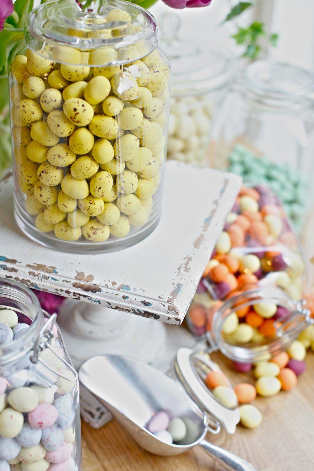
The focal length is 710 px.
How far away does the pink speckled egg at pixel column 43, row 416 sit from the point where this was shot? Reply in plain English.
Roughly 23.1 inches.

Depth check: which is nearer the camera, the speckled yellow chocolate egg at pixel column 104, row 127 or the point at column 201, row 193? Reply in plain English.
The speckled yellow chocolate egg at pixel column 104, row 127, by the look of it.

Tell me the distance from the camera to the point at column 108, row 125. Reply in plain English.
Its depth is about 23.5 inches.

how about the point at column 64, row 234, is it farther than 33 inches from the camera
No

Estimate how far from the lens the point at column 137, row 110 is. Reply in plain English.
The point at column 137, row 110 sits about 23.8 inches away.

Not the pixel distance, the real one: how far is the speckled yellow chocolate egg at pixel column 104, row 127 from the pink speckled egg at pixel column 43, row 416? Reply in plain English.
About 9.6 inches, straight-line.

